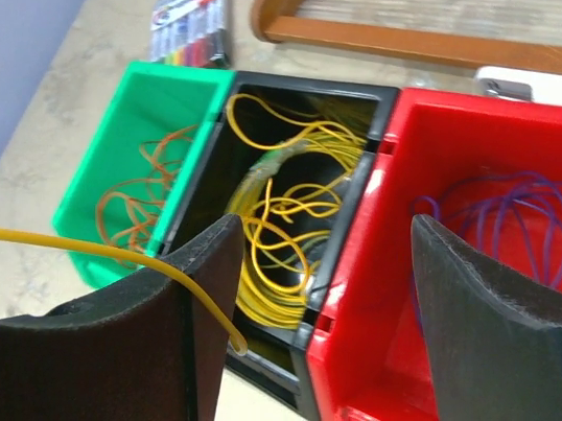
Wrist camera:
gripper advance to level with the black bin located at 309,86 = 12.7 centimetres
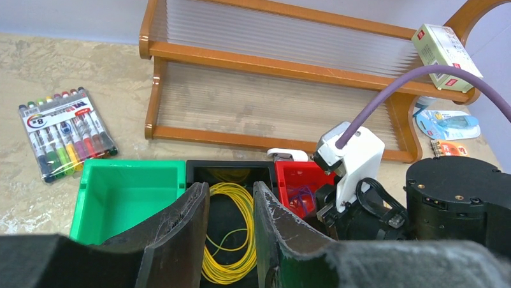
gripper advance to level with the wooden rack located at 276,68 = 23.7 centimetres
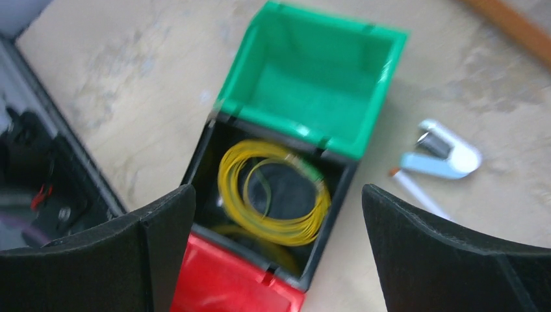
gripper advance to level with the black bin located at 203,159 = 11.6 centimetres
